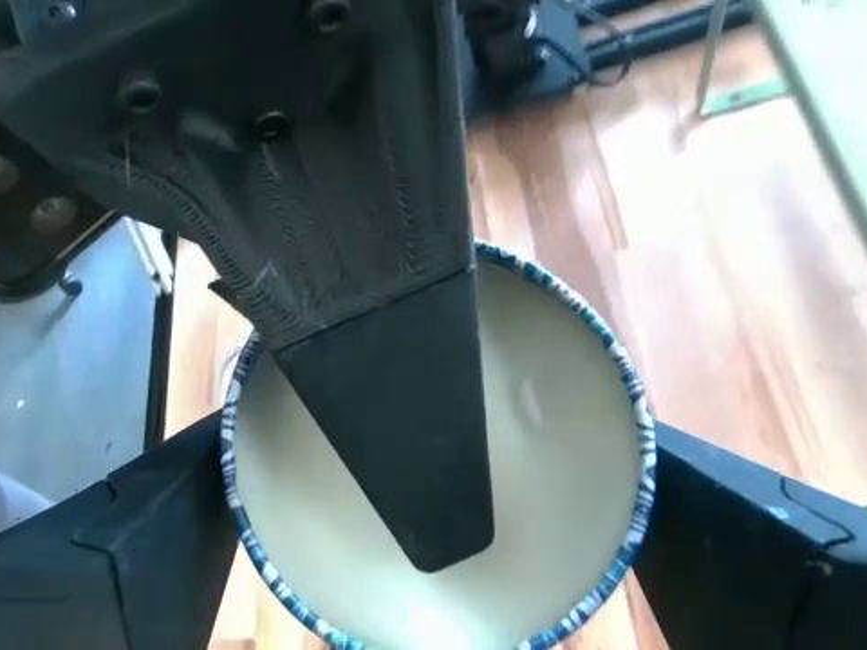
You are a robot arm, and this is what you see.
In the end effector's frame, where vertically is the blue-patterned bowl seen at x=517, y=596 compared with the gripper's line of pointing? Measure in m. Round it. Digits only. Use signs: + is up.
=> -0.01
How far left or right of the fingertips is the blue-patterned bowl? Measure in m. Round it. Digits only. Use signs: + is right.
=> +0.01
